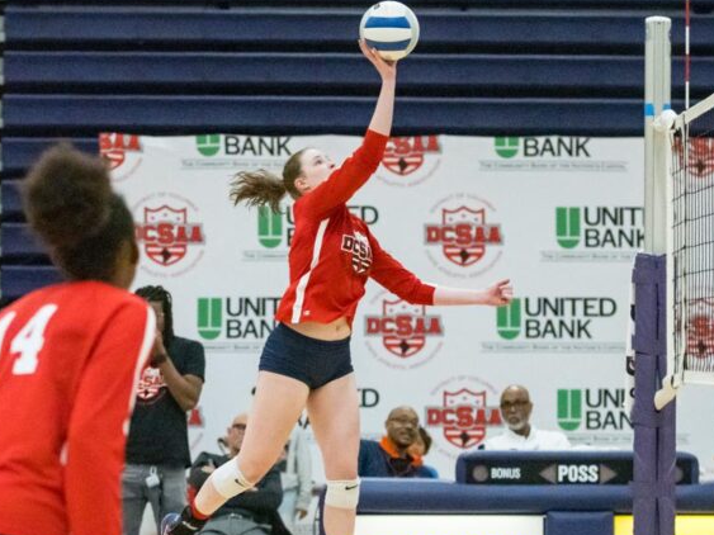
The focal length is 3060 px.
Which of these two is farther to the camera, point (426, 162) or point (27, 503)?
point (426, 162)

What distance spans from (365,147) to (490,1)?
12.1 meters

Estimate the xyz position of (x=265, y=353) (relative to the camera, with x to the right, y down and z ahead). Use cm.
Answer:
(-37, 34, 1222)

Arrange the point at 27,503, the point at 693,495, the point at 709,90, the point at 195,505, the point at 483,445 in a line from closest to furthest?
1. the point at 27,503
2. the point at 195,505
3. the point at 693,495
4. the point at 483,445
5. the point at 709,90

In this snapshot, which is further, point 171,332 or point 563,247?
point 563,247

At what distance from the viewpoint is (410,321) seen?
22.0 metres

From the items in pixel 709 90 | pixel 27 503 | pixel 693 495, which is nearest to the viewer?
pixel 27 503

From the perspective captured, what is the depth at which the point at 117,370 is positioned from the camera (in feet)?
19.7

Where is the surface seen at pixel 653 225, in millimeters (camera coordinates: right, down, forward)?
(1255, -180, 12941)

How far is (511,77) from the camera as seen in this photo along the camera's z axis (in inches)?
921

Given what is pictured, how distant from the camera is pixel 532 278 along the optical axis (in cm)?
2218

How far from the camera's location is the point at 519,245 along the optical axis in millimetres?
22271

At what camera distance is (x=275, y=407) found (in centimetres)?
1213

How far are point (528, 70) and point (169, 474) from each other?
742cm

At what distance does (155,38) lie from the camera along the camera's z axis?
76.3 ft

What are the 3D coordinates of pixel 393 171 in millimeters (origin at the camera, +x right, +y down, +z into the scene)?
(268, -698, 22290)

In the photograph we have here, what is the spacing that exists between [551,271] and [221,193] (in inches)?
96.8

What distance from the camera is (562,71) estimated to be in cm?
2339

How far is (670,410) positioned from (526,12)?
446 inches

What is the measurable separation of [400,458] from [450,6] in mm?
5231

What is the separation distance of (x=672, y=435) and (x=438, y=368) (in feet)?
30.6

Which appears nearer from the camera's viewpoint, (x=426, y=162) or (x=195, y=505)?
(x=195, y=505)

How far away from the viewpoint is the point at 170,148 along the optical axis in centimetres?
2238
